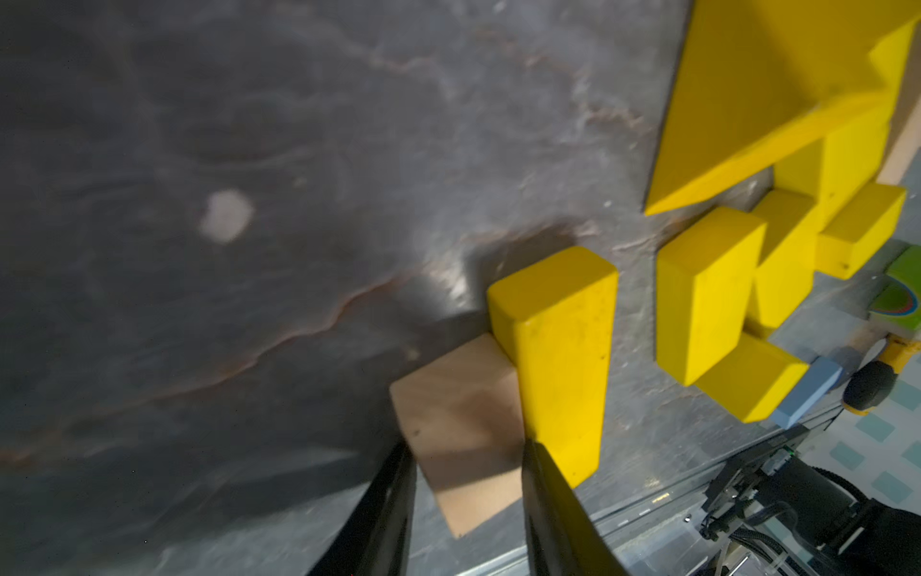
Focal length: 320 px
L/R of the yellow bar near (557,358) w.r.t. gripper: right
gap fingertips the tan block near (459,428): 0.024 m
